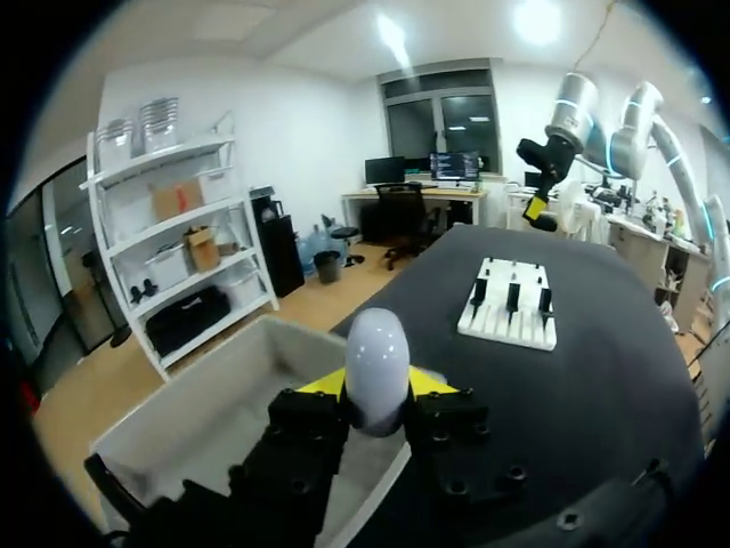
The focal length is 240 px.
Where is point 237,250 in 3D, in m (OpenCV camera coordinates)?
(-1.042, -0.217, 1.593)

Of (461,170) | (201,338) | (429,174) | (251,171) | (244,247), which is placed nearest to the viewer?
(201,338)

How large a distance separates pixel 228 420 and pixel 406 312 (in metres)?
0.319

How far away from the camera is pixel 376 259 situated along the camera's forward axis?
266.8 centimetres

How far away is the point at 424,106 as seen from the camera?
266.2 centimetres

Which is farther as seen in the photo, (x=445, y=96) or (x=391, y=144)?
(x=391, y=144)

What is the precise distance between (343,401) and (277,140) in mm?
2566

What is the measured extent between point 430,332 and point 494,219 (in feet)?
8.805

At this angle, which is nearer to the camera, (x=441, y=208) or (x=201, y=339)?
(x=201, y=339)

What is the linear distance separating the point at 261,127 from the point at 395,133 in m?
2.033

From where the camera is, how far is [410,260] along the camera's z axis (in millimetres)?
2487

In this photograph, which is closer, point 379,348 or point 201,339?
point 379,348

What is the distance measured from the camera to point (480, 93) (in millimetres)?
2153

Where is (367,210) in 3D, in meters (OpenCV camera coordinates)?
(-0.107, -0.918, 3.127)

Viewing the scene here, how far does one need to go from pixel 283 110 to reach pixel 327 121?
2.090ft

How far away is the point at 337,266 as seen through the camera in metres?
2.166

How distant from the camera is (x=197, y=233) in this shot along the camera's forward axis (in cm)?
118.5

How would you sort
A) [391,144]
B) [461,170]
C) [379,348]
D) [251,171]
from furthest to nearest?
[391,144] → [461,170] → [251,171] → [379,348]

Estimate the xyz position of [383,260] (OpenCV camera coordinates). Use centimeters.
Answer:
(8.7, -20.1, 262.1)

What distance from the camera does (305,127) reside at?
2.188m

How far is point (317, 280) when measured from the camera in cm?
232.8

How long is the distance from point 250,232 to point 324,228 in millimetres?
1091

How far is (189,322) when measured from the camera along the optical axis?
4.281 ft
